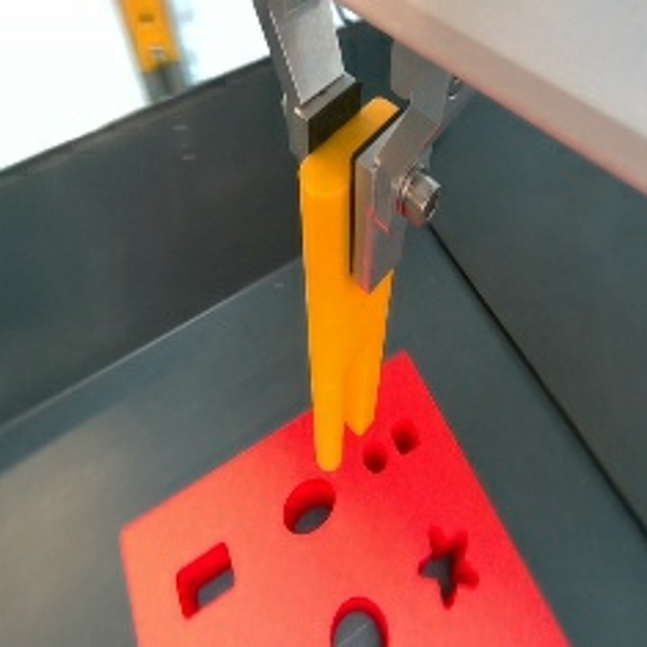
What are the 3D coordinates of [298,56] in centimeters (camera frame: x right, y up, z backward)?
(-0.7, 5.5, -11.9)

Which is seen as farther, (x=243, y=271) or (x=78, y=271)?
(x=243, y=271)

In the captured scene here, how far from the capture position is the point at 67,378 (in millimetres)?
392

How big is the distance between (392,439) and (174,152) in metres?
0.244

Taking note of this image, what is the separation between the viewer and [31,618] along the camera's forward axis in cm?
31.4

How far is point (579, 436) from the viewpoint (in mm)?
355

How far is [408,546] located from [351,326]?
0.518ft

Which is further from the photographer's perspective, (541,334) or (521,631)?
(541,334)

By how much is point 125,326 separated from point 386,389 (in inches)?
9.56

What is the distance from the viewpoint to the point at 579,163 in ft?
1.160

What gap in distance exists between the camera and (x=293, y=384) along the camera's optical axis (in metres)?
0.389

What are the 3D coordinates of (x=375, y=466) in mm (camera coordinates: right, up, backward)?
(40, -82, -326)

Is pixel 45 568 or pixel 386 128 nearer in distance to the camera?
pixel 386 128

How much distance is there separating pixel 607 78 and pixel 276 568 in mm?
269

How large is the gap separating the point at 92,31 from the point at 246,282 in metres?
0.224

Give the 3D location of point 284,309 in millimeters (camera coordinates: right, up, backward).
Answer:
(-38, 10, -425)

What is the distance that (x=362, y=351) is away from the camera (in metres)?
0.197

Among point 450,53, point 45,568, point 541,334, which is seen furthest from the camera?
point 541,334

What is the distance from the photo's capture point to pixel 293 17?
4.47 inches

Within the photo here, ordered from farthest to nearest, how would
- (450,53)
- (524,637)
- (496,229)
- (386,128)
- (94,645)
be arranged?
1. (496,229)
2. (94,645)
3. (524,637)
4. (386,128)
5. (450,53)

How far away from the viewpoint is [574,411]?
0.353 metres

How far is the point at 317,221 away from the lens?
131mm

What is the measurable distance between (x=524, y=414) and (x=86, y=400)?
39.0cm
